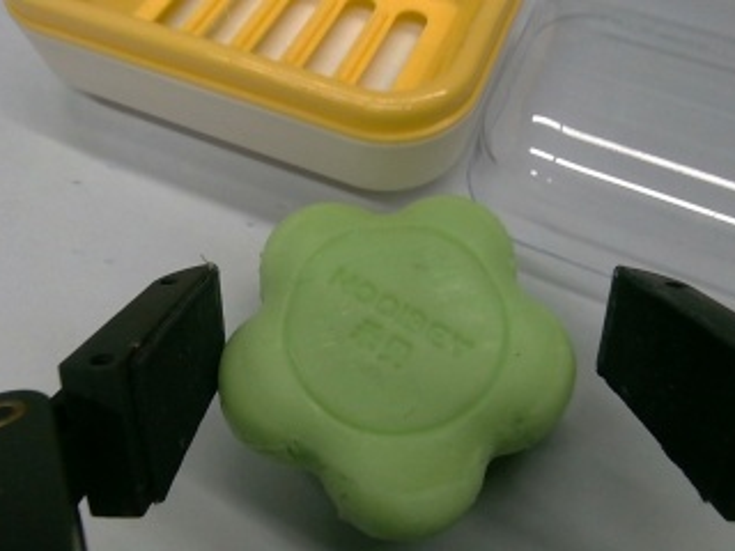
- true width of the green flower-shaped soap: 57 mm.
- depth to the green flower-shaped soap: 83 mm.
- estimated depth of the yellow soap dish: 110 mm.
